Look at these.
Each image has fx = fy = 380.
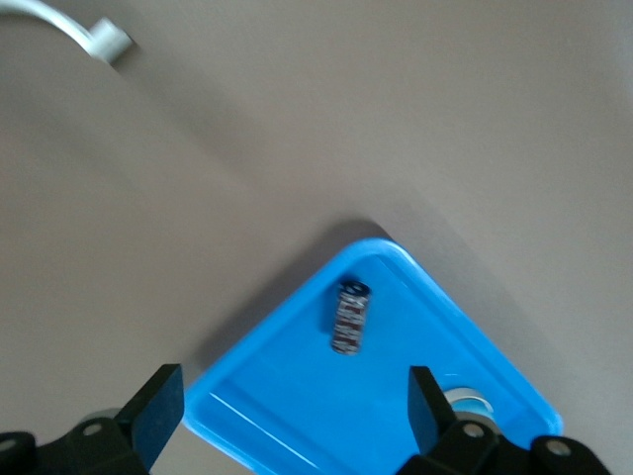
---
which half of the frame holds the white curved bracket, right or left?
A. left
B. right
A
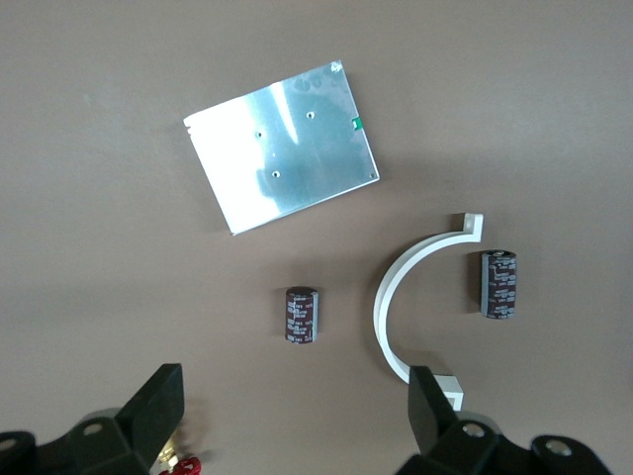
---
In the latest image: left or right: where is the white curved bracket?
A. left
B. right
B
